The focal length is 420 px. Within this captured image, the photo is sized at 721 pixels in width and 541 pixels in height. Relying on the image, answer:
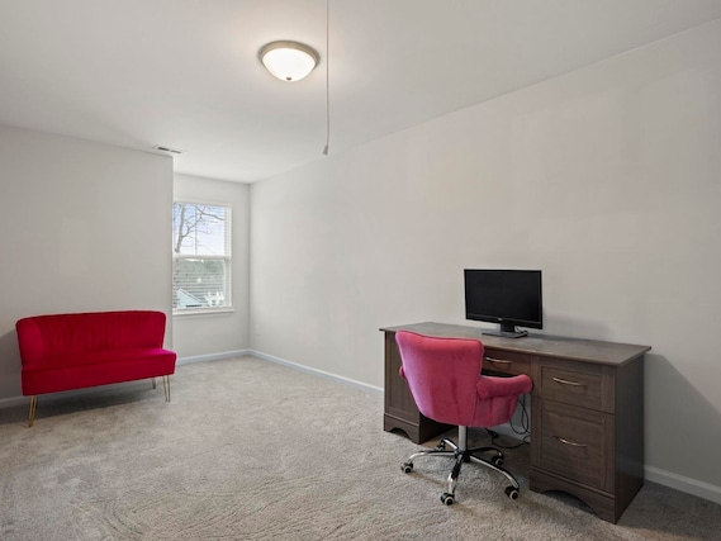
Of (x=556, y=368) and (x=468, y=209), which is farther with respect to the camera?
(x=468, y=209)

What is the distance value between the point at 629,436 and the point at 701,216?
4.42ft

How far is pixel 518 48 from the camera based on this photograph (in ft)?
8.88

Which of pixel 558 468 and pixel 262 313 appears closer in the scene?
pixel 558 468

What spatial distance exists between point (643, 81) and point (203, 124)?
3.51m

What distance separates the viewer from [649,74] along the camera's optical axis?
2702 millimetres

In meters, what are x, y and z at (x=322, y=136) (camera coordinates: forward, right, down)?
(4.27, -0.39, -1.38)

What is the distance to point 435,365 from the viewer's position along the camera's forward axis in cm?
244

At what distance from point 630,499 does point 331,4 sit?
10.5 feet

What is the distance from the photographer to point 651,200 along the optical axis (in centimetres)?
269

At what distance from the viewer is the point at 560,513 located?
2.31 m

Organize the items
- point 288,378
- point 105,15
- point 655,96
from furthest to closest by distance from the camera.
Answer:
point 288,378 → point 655,96 → point 105,15

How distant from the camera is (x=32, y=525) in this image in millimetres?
2080

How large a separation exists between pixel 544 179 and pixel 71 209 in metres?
4.59

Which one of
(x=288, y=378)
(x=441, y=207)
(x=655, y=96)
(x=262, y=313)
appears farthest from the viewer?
(x=262, y=313)

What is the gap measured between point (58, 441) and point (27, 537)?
1353 mm

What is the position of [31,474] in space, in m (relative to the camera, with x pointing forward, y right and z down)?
(2.60, -2.12, 1.31)

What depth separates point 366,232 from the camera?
456cm

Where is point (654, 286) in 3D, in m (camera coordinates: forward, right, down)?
(2.68, 1.83, 0.10)

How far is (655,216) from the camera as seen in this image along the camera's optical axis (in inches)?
105

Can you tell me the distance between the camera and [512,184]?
3.36 m

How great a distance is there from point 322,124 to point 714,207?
2983mm

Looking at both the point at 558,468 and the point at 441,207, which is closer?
the point at 558,468
